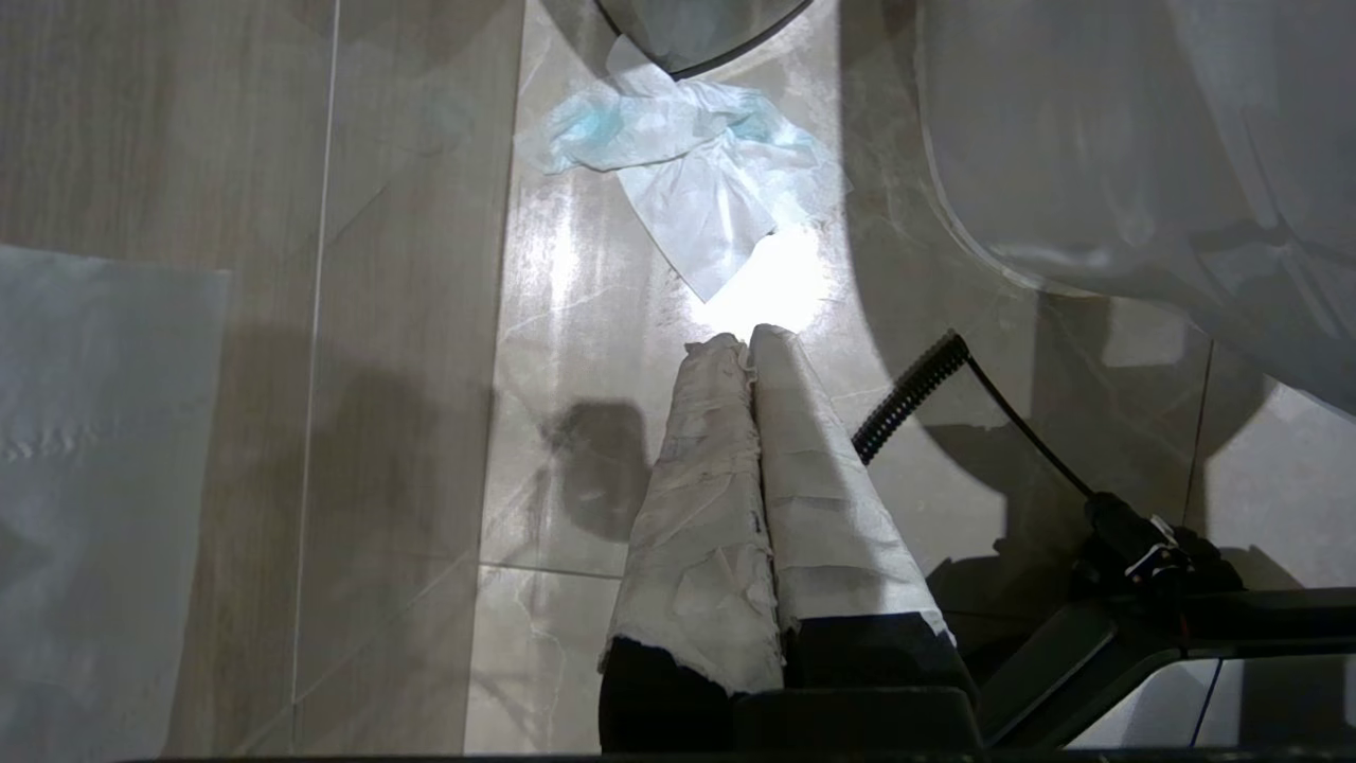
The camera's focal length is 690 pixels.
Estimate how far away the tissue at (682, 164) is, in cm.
57.8
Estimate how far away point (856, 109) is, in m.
0.59
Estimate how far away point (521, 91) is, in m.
0.59
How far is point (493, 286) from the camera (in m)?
0.57
